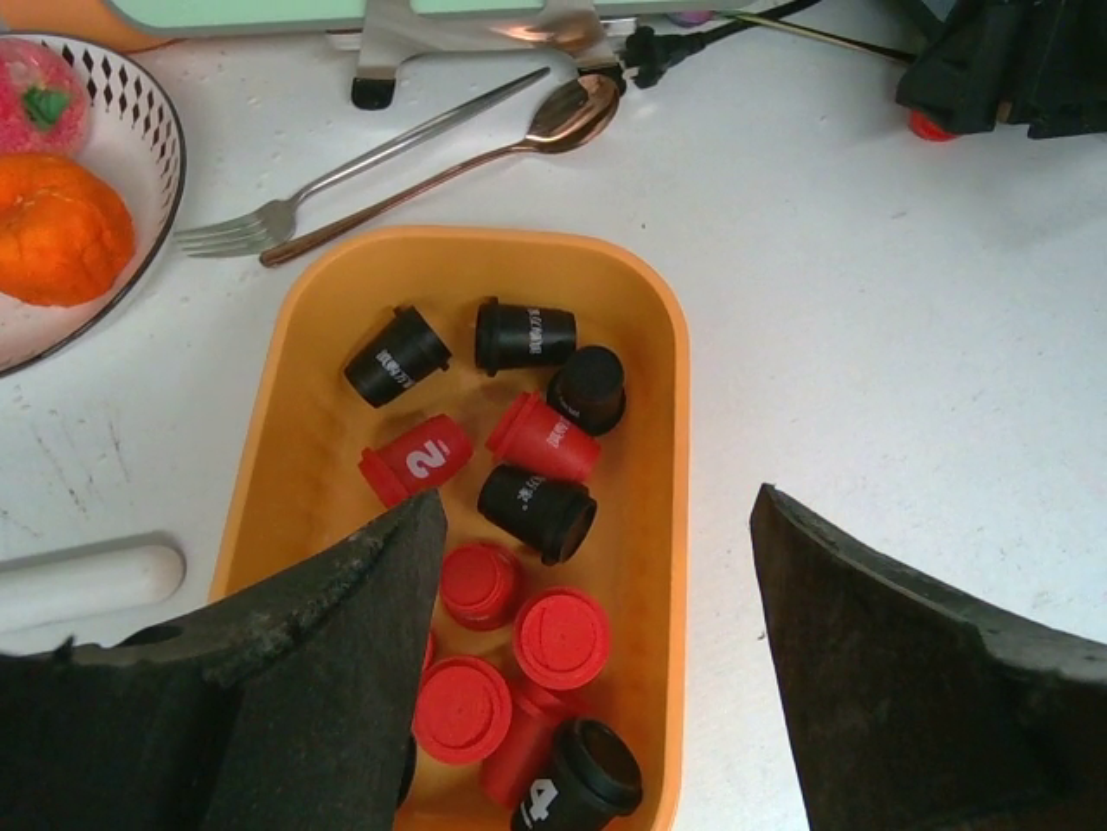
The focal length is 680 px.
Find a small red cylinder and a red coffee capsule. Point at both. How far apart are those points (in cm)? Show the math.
Small red cylinder: pixel (478, 587), depth ≈ 25.2 cm
Red coffee capsule: pixel (417, 463), depth ≈ 28.1 cm
Difference in the image plane ≈ 5.3 cm
Depth difference = 28.1 - 25.2 = 2.9 cm
Total distance = √(difference in the image plane² + depth difference²) = √(5.3² + 2.9²) = 6.0 cm
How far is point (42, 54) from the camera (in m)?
0.336
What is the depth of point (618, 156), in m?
0.370
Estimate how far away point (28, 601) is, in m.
0.283
